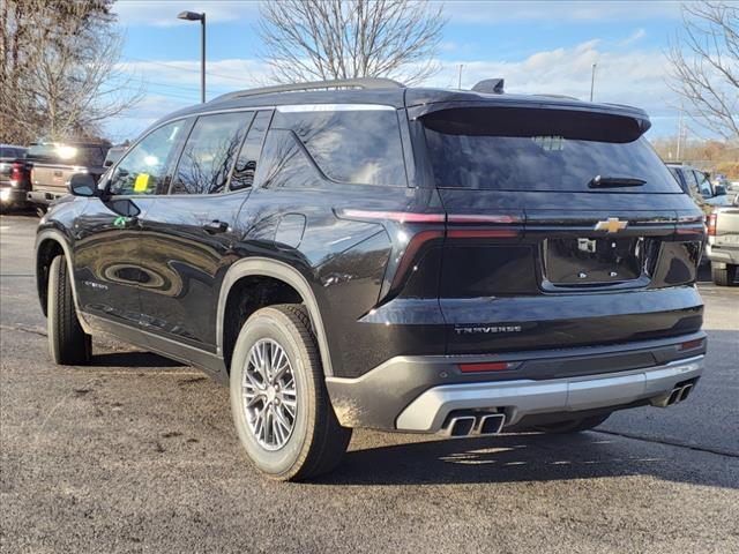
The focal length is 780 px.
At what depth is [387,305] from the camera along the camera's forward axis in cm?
320

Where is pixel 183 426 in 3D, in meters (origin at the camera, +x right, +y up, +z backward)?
(-1.11, -0.89, -4.67)

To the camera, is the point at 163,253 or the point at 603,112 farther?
the point at 163,253

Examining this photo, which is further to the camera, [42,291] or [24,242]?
[24,242]

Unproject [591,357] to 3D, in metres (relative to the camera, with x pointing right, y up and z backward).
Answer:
(0.97, -0.35, -3.42)

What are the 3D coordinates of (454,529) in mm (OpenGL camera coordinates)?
(367, -1091, -3381)

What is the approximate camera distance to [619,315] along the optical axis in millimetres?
3531

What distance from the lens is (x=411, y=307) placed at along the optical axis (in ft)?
10.4

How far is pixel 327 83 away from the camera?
418cm

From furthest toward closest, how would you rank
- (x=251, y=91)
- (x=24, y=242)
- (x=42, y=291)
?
(x=24, y=242) → (x=42, y=291) → (x=251, y=91)

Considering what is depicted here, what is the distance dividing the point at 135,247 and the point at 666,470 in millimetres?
3403

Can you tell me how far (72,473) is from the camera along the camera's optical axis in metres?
3.89

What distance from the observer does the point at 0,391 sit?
17.2ft

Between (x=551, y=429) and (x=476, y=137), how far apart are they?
209 centimetres

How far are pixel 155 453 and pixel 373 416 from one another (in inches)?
59.9

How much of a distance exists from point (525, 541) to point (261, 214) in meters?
1.96

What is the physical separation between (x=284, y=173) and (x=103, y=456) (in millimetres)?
1783

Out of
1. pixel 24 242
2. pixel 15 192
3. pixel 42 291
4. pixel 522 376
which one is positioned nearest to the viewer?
pixel 522 376

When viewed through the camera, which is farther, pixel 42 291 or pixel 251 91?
pixel 42 291

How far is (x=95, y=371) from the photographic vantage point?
19.3ft

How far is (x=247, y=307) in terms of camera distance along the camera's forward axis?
14.0 feet

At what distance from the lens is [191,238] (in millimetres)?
4402

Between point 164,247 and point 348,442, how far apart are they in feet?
5.72
